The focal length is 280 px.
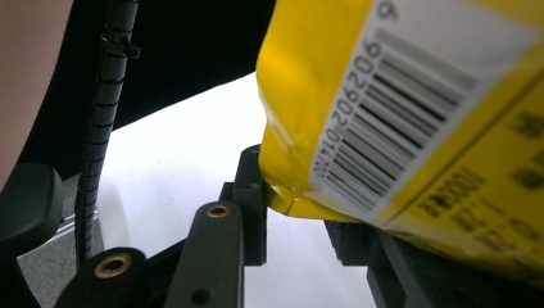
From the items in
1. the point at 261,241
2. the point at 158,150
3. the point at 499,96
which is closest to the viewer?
the point at 499,96

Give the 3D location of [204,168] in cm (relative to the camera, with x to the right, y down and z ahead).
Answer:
(-6.6, 1.5, 27.6)

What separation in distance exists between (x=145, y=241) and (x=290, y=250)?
0.393 ft

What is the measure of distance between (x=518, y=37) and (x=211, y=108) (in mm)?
325

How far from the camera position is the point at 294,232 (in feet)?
0.711

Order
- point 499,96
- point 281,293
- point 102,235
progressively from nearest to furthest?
point 499,96, point 281,293, point 102,235

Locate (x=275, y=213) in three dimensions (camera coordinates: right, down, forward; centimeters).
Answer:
(0.3, 5.0, 23.1)

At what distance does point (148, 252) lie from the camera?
222 mm

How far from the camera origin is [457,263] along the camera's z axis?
58 mm

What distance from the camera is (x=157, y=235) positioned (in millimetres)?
231

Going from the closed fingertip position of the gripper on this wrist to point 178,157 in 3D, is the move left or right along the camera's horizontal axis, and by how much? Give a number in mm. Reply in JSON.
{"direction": "left", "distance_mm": 106}

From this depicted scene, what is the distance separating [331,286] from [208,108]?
24.6cm

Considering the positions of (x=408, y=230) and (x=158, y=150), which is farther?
(x=158, y=150)

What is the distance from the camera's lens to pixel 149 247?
0.225 meters

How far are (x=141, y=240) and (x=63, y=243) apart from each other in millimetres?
1077

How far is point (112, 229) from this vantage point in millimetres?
242

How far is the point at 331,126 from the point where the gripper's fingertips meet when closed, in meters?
0.056

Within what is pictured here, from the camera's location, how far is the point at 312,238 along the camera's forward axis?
0.212 metres

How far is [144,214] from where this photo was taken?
0.247m

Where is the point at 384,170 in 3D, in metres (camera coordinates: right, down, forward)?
(0.022, 0.003, 0.054)

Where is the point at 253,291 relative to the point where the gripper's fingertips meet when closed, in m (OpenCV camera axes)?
(-0.021, 0.088, 0.078)

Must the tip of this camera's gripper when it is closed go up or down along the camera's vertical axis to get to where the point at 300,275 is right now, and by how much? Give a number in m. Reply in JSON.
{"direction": "down", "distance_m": 0.078}

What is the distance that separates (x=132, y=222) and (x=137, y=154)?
88 mm

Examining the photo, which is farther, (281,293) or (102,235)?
(102,235)

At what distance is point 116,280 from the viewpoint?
0.055 metres

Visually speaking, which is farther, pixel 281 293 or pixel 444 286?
pixel 281 293
